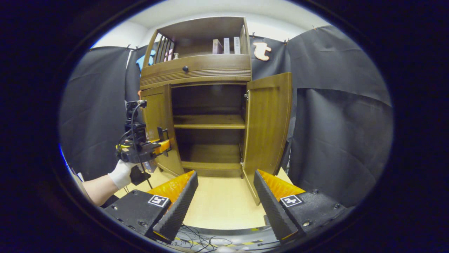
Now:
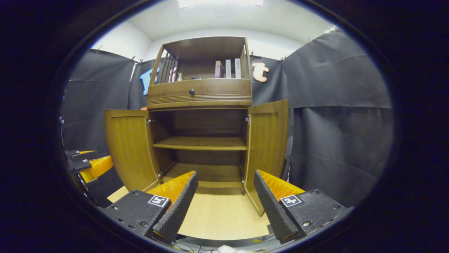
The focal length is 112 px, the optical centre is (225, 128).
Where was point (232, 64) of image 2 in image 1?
[231, 42]
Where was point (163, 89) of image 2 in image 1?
[156, 69]
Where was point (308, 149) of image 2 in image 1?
[311, 133]
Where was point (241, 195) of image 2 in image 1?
[240, 178]
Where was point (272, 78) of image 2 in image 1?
[275, 58]
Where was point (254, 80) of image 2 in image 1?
[255, 58]
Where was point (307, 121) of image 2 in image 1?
[311, 104]
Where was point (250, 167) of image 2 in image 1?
[249, 148]
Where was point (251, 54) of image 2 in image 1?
[252, 34]
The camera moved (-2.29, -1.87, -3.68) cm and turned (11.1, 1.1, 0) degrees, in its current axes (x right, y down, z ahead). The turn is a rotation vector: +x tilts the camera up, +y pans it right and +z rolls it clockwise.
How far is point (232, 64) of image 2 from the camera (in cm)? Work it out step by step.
Match in image 1: (231, 42)
Lens distortion: too large to triangulate
Depth by eye ≈ 72.1 cm
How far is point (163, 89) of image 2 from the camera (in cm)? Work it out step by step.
Match in image 1: (156, 69)
Lens distortion: too large to triangulate
Depth by eye ≈ 47.8 cm
